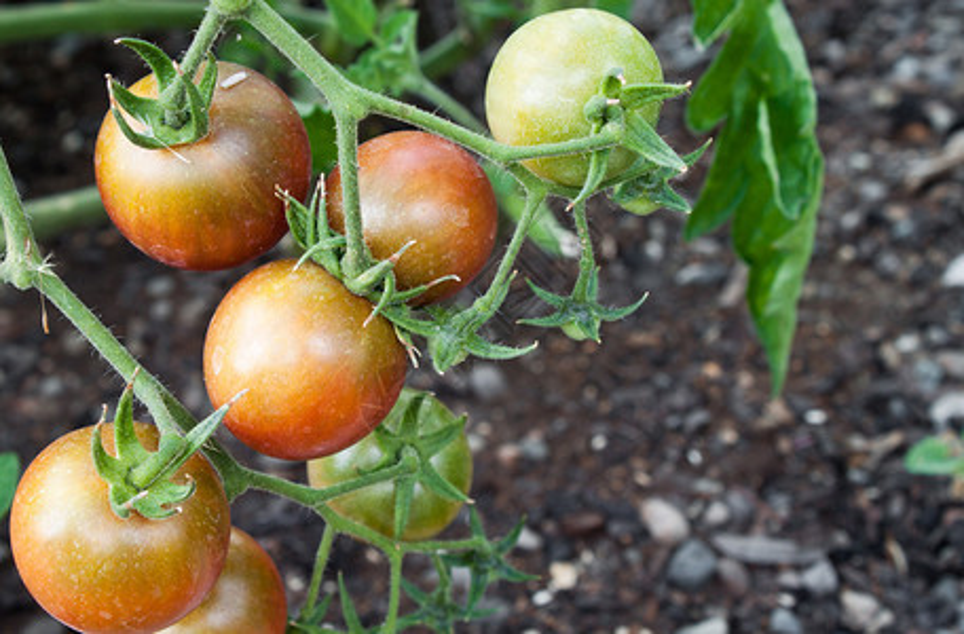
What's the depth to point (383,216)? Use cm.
27.6
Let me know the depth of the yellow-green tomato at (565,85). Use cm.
27.1
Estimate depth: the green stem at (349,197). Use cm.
26.1
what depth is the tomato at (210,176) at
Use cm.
26.9
